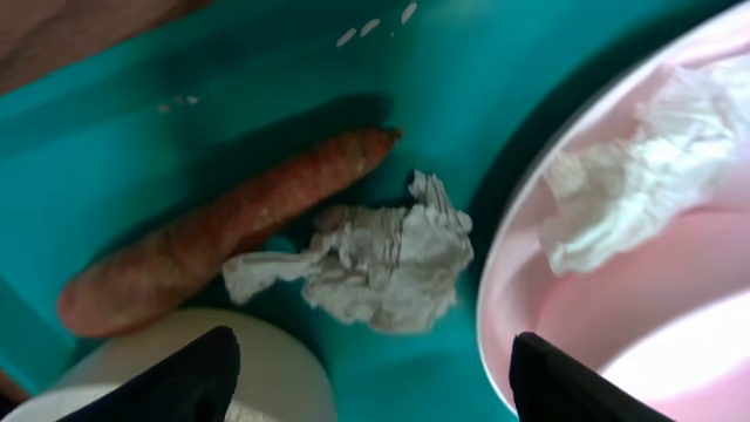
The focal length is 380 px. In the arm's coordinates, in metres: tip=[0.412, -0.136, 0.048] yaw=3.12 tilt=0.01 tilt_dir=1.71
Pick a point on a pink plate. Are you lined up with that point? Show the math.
Pink plate: pixel (600, 311)
Spot straight below the gripper: (373, 280)
Error right in the image ≈ 0.066 m
Error up in the image ≈ -0.001 m
Image right, in the arm's axes = (cos(yaw), sin(yaw)) = (cos(3.12), sin(3.12)) = (-1.000, 0.022)
Image up, in the arm's axes = (-sin(yaw), cos(yaw)) = (-0.022, -1.000)
Move = error right × image right + error up × image up = 0.066 × (-1.000, 0.022) + (-0.001) × (-0.022, -1.000) = (-0.066, 0.002) m
Goal = tip + move = (0.412, -0.136) + (-0.066, 0.002) = (0.346, -0.134) m
Distance to move = √((-0.066)² + 0.002²) = 0.066 m
Lined up (within 0.02 m)? 0.066 ≥ 0.02, so no
